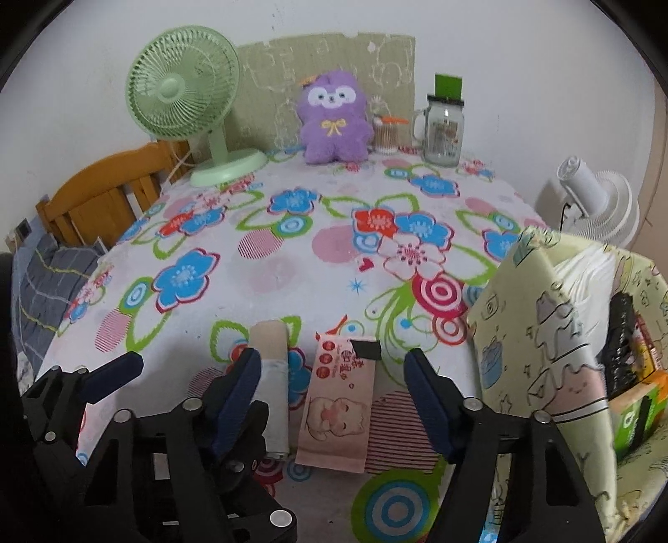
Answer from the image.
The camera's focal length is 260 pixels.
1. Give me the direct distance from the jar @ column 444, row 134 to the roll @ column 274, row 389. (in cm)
48 cm
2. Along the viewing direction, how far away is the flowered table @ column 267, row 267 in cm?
25 cm
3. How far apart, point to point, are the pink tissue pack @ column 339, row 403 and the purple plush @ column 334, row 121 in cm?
44 cm
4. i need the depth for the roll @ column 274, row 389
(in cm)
14 cm
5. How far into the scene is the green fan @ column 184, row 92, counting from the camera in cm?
26 cm
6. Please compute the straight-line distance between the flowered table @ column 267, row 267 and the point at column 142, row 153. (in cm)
61 cm
